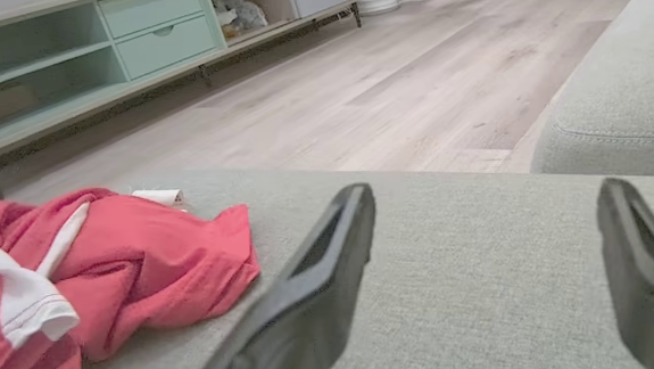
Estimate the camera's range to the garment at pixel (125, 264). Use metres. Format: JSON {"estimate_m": 0.336}
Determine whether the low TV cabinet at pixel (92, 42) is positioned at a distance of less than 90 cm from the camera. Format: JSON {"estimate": false}
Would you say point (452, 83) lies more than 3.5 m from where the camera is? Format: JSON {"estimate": false}
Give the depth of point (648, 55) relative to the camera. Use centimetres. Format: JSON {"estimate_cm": 56.7}
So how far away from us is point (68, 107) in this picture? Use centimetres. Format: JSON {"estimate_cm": 209.8}
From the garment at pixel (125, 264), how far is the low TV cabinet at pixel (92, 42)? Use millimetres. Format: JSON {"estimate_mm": 2054}
